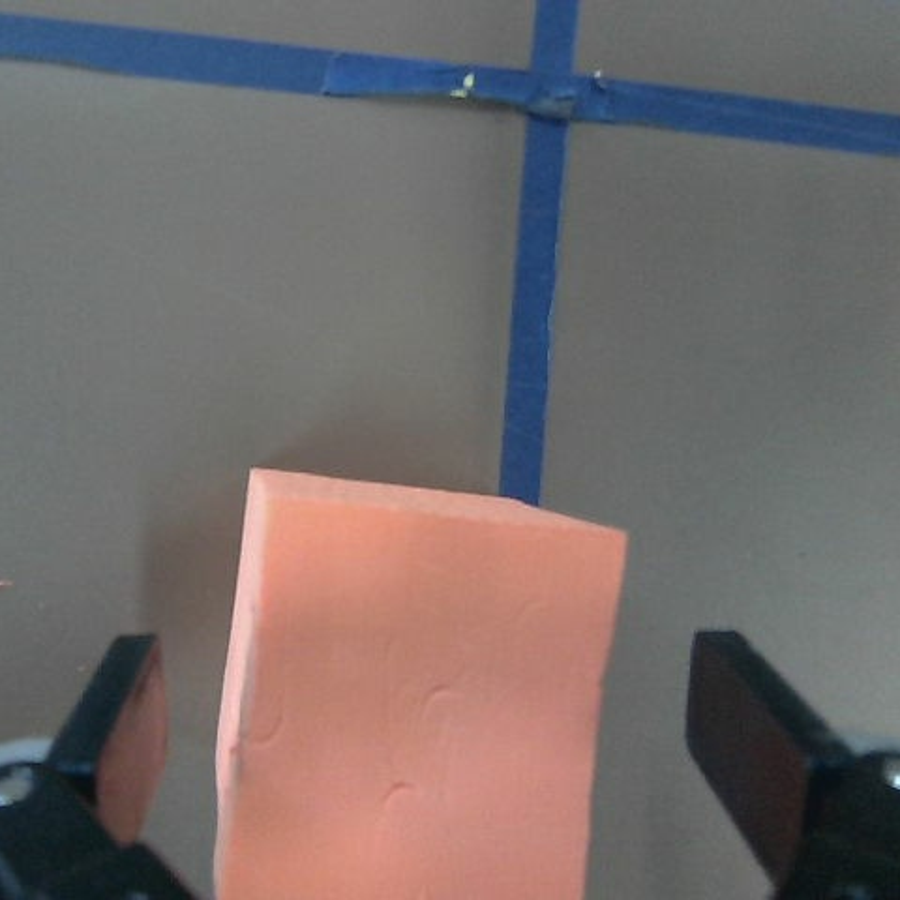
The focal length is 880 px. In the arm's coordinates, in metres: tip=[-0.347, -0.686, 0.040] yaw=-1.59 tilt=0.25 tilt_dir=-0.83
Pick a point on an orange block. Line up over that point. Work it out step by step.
Orange block: pixel (422, 632)
Spot straight below the gripper: (423, 660)
Offset right in the picture ≈ -0.006 m
Offset up in the picture ≈ 0.012 m
Picture right, in the arm's axes = (cos(yaw), sin(yaw)) = (cos(-1.59), sin(-1.59)) = (-0.019, -1.000)
Picture up, in the arm's axes = (-sin(yaw), cos(yaw)) = (1.000, -0.019)
Move = offset right × picture right + offset up × picture up = -0.006 × (-0.019, -1.000) + 0.012 × (1.000, -0.019) = (0.012, 0.006) m
New position = tip + move = (-0.347, -0.686) + (0.012, 0.006) = (-0.335, -0.680) m
Length of the move = √(0.012² + 0.006²) = 0.013 m
Lined up to begin with (within 0.02 m)? 0.013 < 0.02, so yes
